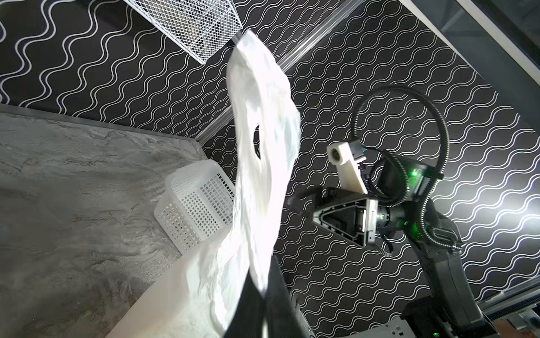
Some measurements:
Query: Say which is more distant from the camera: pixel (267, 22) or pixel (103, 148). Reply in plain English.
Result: Between pixel (267, 22) and pixel (103, 148), the greater distance from the camera belongs to pixel (267, 22).
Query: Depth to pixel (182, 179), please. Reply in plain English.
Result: Pixel (182, 179) sits 471 mm from the camera.
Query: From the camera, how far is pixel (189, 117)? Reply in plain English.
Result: Judging by eye, pixel (189, 117) is 711 mm from the camera.
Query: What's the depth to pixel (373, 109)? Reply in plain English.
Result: Relative to the camera, pixel (373, 109) sits at a depth of 685 mm.
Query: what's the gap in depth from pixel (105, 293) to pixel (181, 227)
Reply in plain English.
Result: Measured from the camera, pixel (181, 227) sits behind pixel (105, 293) by 117 mm.
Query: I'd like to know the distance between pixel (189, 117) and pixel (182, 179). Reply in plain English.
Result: Measured in 3D, the distance from pixel (189, 117) to pixel (182, 179) is 319 mm.
